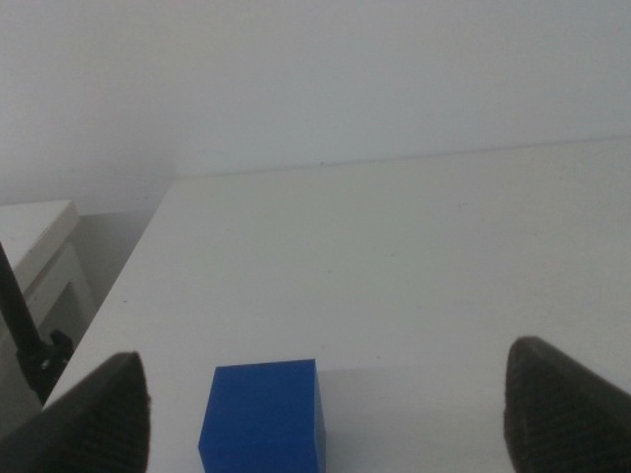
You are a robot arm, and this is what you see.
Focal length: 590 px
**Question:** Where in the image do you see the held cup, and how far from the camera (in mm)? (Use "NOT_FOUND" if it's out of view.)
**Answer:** NOT_FOUND

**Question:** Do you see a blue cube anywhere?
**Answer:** yes

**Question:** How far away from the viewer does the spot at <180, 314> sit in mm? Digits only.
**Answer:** 437

